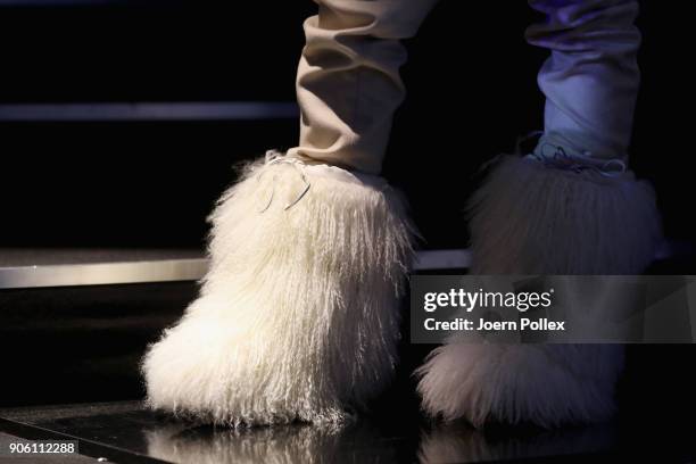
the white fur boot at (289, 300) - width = 0.9 feet
